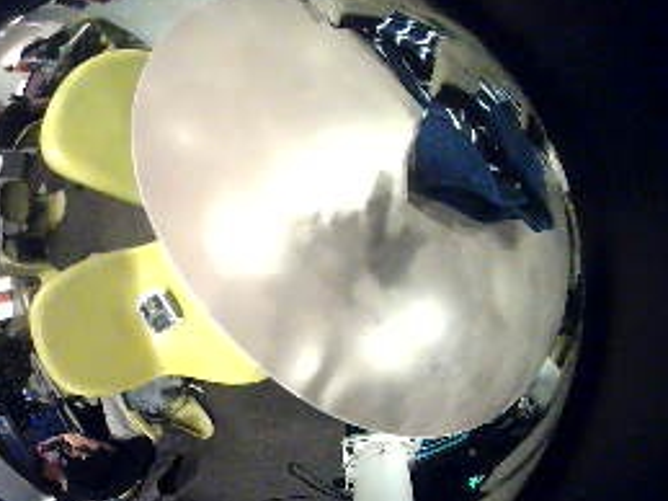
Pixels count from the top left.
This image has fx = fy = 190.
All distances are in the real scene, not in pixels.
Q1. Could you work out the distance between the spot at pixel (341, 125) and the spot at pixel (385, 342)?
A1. 19.0 cm.

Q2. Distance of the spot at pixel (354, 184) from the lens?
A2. 16.7 cm.

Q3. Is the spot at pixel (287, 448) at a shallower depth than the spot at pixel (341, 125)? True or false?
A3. False.

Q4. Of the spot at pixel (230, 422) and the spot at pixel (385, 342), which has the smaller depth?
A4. The spot at pixel (385, 342).

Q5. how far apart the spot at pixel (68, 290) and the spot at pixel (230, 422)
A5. 129.7 cm.

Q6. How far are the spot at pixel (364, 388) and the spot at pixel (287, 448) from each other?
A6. 140.2 cm.

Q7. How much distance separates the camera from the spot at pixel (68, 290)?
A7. 16.0 cm.

